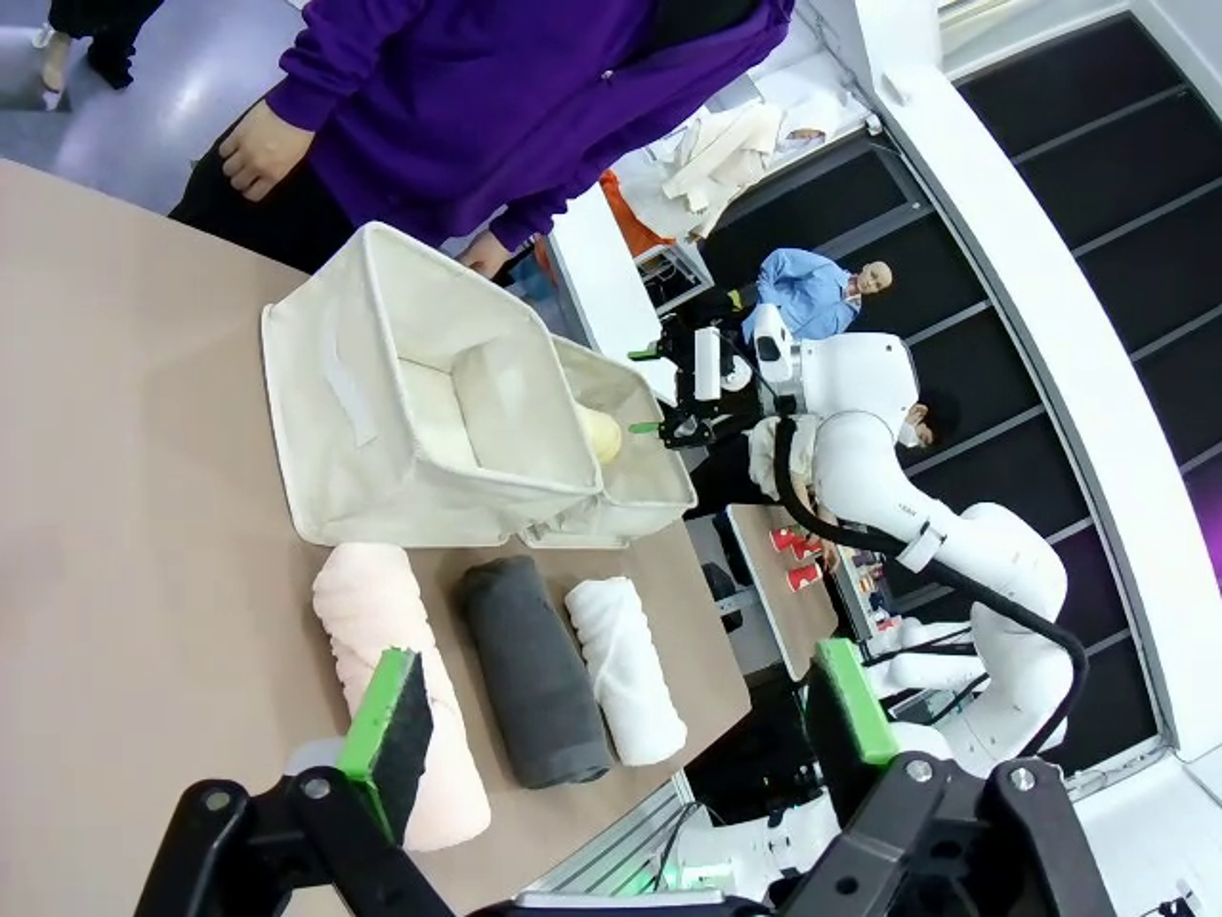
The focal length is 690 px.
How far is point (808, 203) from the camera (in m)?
4.336
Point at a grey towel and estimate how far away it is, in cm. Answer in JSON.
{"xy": [537, 679], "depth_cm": 56.4}
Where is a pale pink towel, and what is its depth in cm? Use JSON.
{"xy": [367, 591], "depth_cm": 43.9}
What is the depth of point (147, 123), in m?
1.345
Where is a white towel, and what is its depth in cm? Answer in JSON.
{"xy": [604, 606], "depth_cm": 73.5}
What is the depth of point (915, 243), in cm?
402.3
